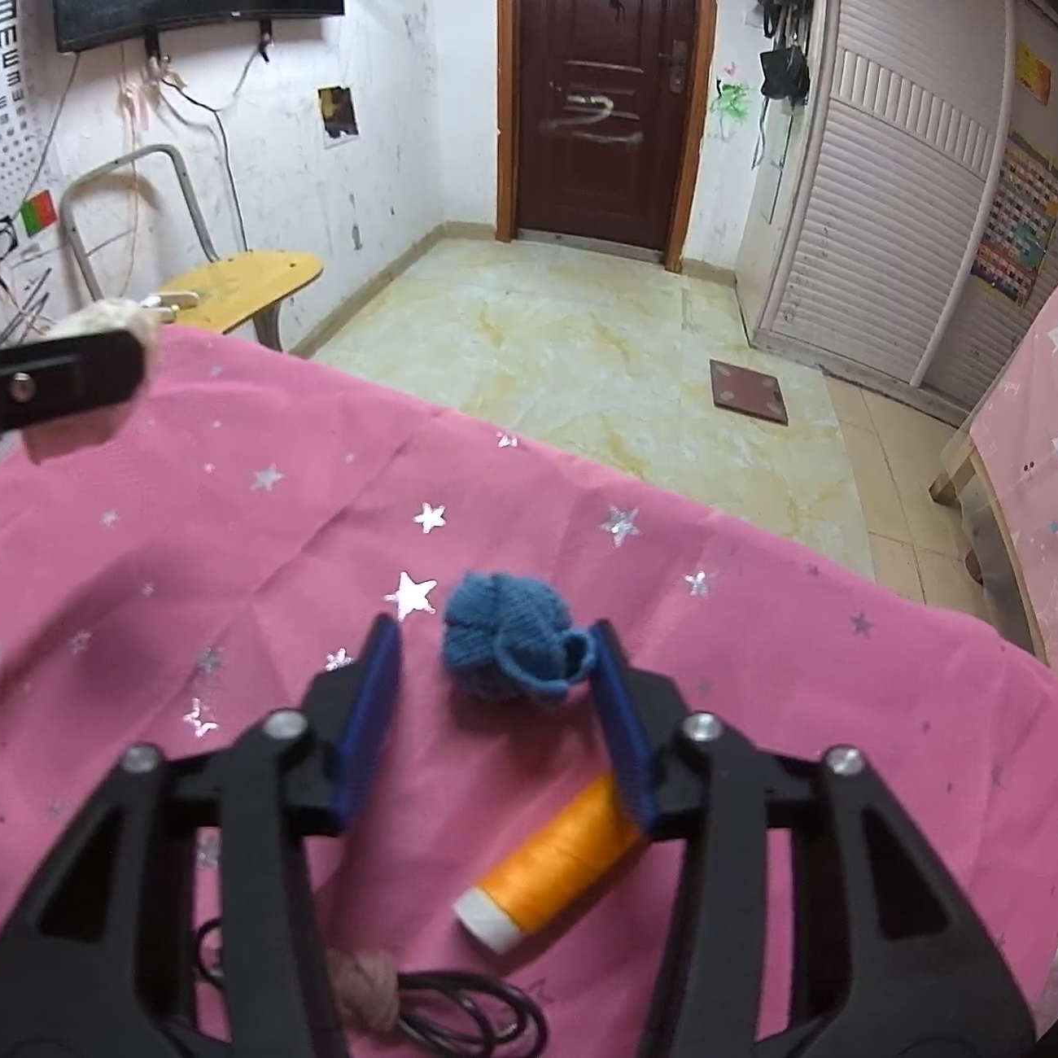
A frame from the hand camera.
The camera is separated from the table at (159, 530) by 15.7 centimeters.
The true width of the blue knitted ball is 3.5 centimeters.
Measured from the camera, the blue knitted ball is 10.8 centimeters away.
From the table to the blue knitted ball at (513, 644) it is 13.9 centimeters.
